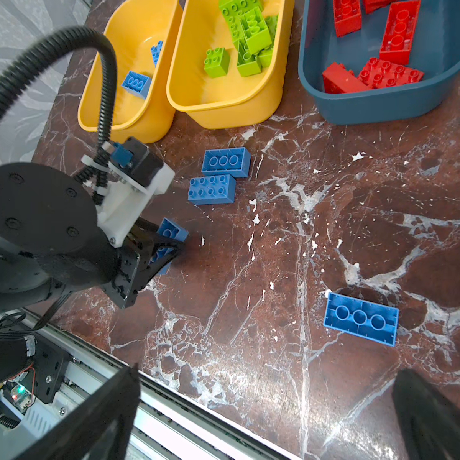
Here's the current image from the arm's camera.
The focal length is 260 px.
If the blue rectangular plastic brick at pixel (362, 318) were shoved straight away from the blue lego at pixel (212, 190), which way would it slide in the camera's view, right or left?
Answer: right
Pulling a string tight with the blue rectangular plastic brick at pixel (362, 318) as the anchor and the blue lego at pixel (212, 190) as the far end, which way does it stretch in the image, right or left?
Answer: left
